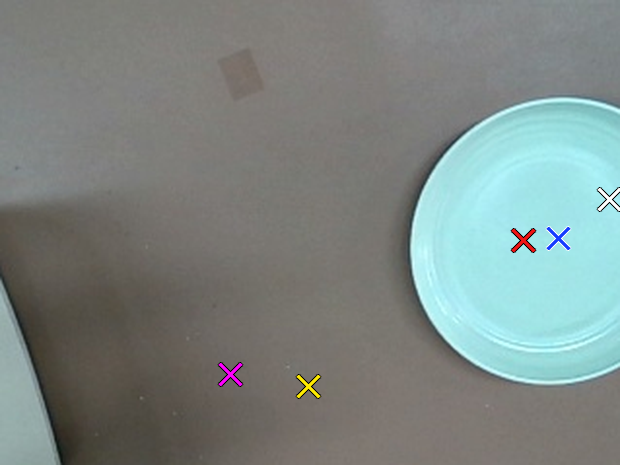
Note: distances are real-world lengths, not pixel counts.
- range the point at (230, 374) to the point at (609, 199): 301 millimeters
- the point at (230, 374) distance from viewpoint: 564 millimeters
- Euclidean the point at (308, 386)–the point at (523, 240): 191 millimeters
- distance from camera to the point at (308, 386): 561 millimeters
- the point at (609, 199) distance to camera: 519 millimeters
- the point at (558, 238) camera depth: 526 millimeters
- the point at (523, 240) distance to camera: 527 millimeters
